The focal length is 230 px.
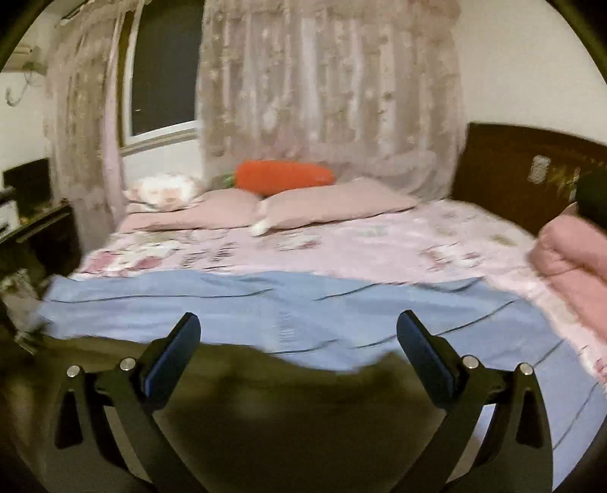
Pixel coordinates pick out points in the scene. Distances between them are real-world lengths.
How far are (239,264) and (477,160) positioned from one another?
4.936 feet

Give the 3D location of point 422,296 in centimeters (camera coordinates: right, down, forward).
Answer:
(24.9, 10.1, 42.3)

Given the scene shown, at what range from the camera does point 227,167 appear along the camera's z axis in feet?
3.657

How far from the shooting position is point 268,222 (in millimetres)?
821

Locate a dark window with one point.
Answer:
[163,72]

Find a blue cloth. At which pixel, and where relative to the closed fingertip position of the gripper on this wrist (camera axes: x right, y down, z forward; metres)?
(288, 303), offset (-0.024, 0.072, 0.312)

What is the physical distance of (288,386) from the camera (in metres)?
0.189

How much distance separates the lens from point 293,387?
0.616 feet

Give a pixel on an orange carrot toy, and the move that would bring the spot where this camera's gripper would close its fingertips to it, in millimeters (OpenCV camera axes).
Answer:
[285,175], offset (-77, -384, 955)

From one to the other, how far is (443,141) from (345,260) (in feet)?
3.973

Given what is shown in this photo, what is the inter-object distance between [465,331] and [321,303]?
0.281 m

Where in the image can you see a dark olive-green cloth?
(266, 410)

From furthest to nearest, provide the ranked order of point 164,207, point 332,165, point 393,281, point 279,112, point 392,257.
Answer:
point 332,165
point 279,112
point 164,207
point 392,257
point 393,281

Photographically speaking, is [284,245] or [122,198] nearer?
[284,245]

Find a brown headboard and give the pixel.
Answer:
[524,178]

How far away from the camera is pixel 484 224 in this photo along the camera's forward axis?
834 mm

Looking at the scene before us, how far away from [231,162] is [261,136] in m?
0.204

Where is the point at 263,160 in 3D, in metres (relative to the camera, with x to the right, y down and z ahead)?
(-0.188, -0.435, 1.110)

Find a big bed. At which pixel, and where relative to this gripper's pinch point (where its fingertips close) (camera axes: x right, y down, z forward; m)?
(342, 243), offset (0.125, -0.049, 0.582)

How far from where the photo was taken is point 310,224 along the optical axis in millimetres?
875

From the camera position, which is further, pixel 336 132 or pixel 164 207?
pixel 336 132

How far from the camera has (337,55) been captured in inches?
36.75

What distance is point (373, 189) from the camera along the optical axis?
41.81 inches
